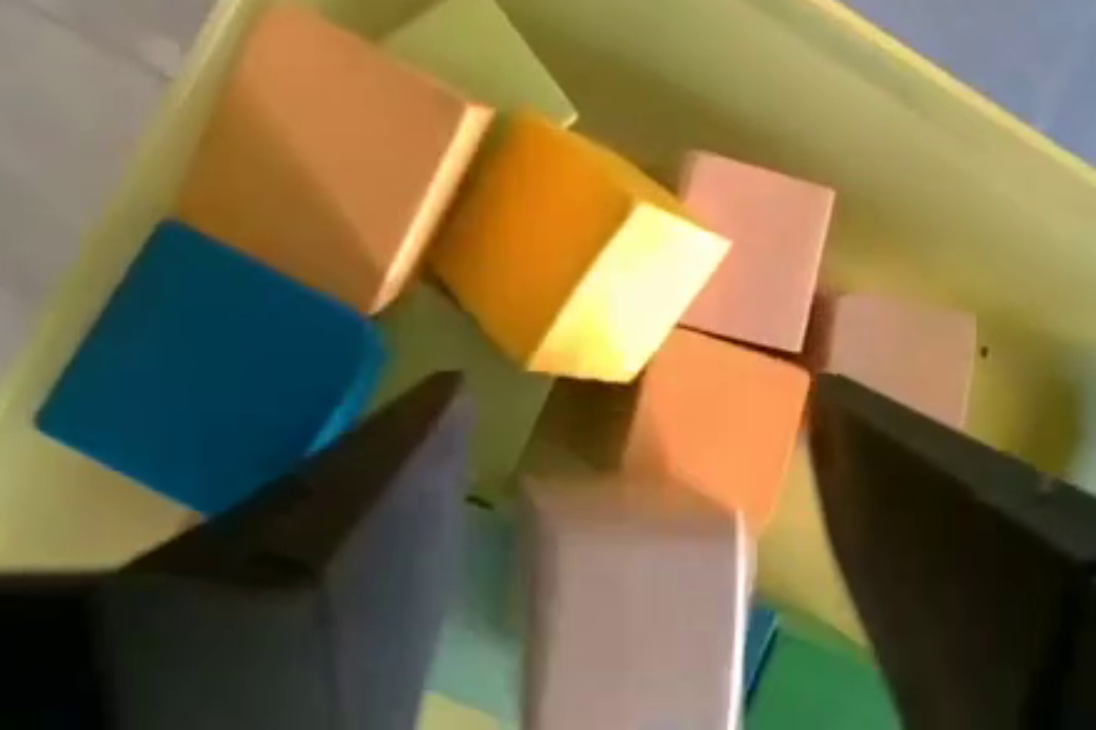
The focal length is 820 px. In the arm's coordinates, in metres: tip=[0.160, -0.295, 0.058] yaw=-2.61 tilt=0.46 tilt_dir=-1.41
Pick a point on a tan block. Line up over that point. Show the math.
Tan block: at (631, 596)
Going straight down, the gripper lands at: (592, 408)
Offset right in the image ~ 0.002 m
Offset up in the image ~ -0.027 m
Image right, in the arm's axes = (cos(yaw), sin(yaw)) = (cos(-2.61), sin(-2.61)) = (-0.862, -0.507)
Image up, in the arm's axes = (-sin(yaw), cos(yaw)) = (0.507, -0.862)
Move = offset right * image right + offset up * image up = 0.002 * (-0.862, -0.507) + (-0.027) * (0.507, -0.862) = (-0.015, 0.022) m
Goal = tip + move = (0.160, -0.295) + (-0.015, 0.022) = (0.145, -0.273) m
Length of the move = sqrt((-0.015)**2 + 0.022**2) = 0.027 m
Lined up before moving (within 0.02 m)? 0.027 >= 0.02, so no
